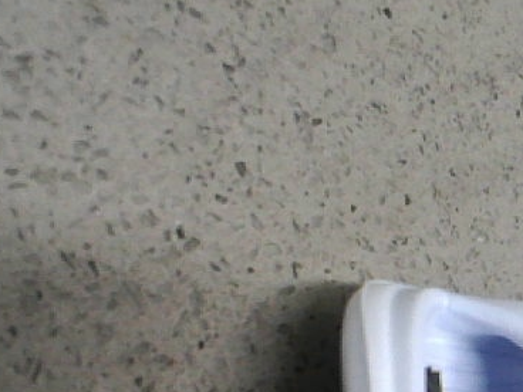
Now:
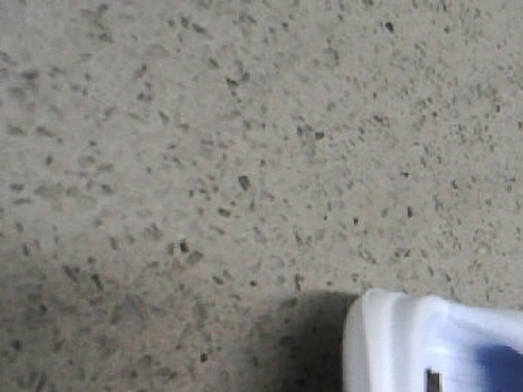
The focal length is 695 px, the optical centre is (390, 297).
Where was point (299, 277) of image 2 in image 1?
[296, 265]
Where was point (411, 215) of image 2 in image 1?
[409, 202]
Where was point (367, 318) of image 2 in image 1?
[366, 312]
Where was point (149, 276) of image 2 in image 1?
[146, 262]
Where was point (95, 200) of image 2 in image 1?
[91, 185]
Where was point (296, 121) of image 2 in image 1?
[293, 107]
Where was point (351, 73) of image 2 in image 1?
[349, 59]
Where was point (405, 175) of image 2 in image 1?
[403, 162]
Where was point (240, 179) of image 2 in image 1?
[237, 165]
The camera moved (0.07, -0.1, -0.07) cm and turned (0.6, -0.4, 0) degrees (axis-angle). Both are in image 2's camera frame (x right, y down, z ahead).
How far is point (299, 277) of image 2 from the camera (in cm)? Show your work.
Match in image 1: (296, 265)
Lens distortion: small
With the camera's turn undone = (296, 265) rotated by (-0.6, 0.4, 0) degrees = (301, 272)
Shift in y = 272 - 277 = -5 px, too small to triangulate
Depth ≈ 15.0 cm
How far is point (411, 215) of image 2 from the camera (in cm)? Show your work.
Match in image 1: (409, 202)
Lens distortion: small
With the camera's turn undone = (409, 202) rotated by (-0.6, 0.4, 0) degrees = (414, 209)
Shift in y = 209 - 215 = -6 px, too small to triangulate
Depth ≈ 17.8 cm
